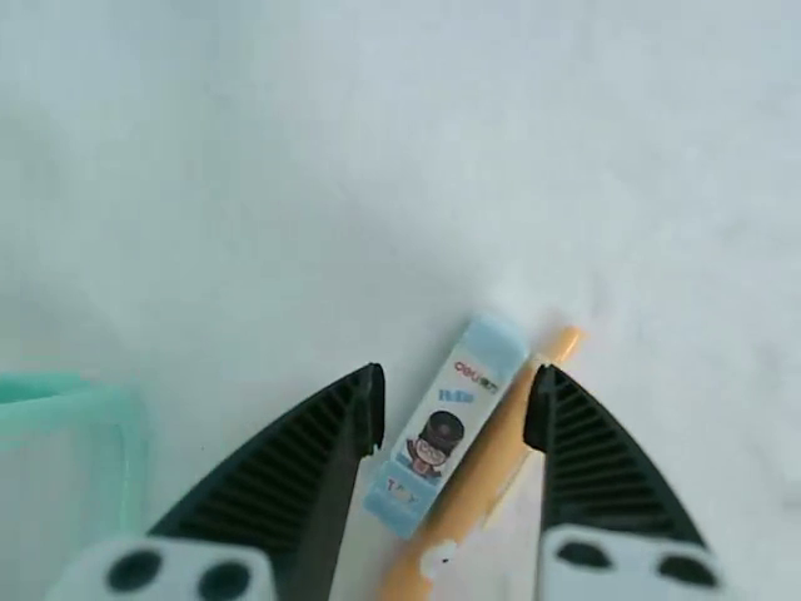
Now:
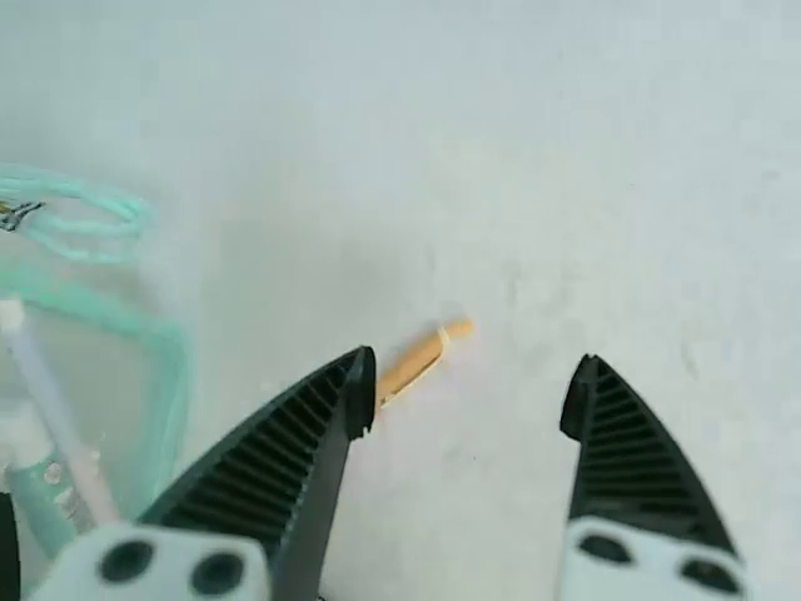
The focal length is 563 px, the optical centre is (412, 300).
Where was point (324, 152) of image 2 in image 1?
[350, 32]
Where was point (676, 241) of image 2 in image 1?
out of view
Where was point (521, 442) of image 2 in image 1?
hidden
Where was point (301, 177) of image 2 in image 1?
[305, 83]
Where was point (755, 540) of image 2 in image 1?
out of view
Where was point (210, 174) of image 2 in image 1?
[130, 70]
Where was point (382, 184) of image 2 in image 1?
[466, 107]
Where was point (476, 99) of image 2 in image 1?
out of view
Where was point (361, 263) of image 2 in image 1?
[426, 258]
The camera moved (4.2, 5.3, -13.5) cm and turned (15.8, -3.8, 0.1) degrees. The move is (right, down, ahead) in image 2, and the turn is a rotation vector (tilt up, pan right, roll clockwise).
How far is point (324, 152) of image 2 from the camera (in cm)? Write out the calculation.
Same point in image 1: (350, 32)
Lens distortion: small
With the camera's turn undone = (350, 32) rotated by (-15.8, 3.8, -0.1) degrees = (391, 205)
Parallax in x = 391 − 324 = 67 px
Pixels from centre = 391 − 412 = -21 px
Depth = (focal length × move right − pixels from centre × move ahead) ÷ parallax = (563 × 4.2 − (-21) × (-13.5)) ÷ 67 = (2364.6 − 283.5) ÷ 67 = 2081.1 ÷ 67 = 31.1 cm
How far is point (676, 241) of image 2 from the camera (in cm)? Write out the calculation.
Same point in image 1: out of view, so can't triangulate
Depth by eye ≈ 26.1 cm
